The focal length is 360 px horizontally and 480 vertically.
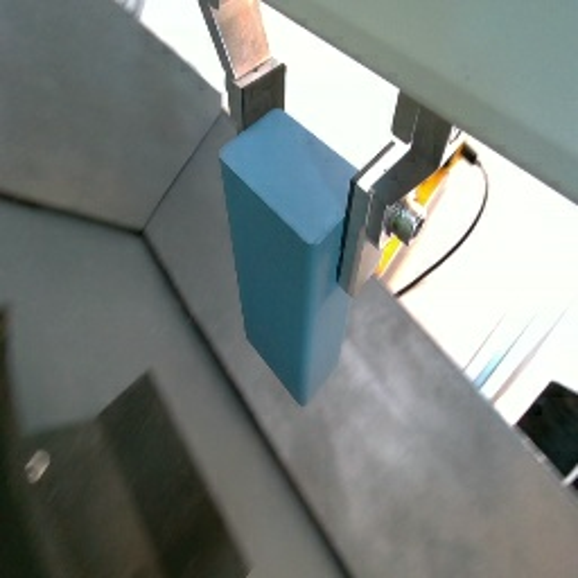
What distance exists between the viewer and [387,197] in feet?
0.337

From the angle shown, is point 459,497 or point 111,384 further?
point 459,497

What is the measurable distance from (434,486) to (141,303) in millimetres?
314

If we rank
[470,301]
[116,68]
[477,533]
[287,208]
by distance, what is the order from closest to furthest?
[287,208] < [477,533] < [116,68] < [470,301]

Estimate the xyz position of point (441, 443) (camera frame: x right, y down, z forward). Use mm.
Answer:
(155, 111, 342)

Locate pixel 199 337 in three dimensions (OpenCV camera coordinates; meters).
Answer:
(-0.091, 0.038, 0.392)

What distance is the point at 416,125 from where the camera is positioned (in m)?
0.096

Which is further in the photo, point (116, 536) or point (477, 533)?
point (477, 533)

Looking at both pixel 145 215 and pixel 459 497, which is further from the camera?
pixel 145 215

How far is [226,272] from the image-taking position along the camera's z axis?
0.422m

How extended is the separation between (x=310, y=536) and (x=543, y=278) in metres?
0.360

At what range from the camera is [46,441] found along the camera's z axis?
0.662ft

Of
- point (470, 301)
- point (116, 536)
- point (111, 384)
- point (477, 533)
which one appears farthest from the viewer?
point (470, 301)

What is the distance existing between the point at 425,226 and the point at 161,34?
692mm

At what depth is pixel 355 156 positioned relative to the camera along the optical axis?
553 mm

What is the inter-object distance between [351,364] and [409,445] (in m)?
0.082

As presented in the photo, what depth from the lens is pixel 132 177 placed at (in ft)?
1.423

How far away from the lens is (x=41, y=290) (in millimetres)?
285

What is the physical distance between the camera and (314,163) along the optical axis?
0.418 feet

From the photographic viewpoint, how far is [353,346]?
1.264ft

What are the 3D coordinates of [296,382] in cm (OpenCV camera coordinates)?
(0.7, 3.4, 17.7)

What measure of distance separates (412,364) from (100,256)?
0.342m

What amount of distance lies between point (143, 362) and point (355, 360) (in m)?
0.212
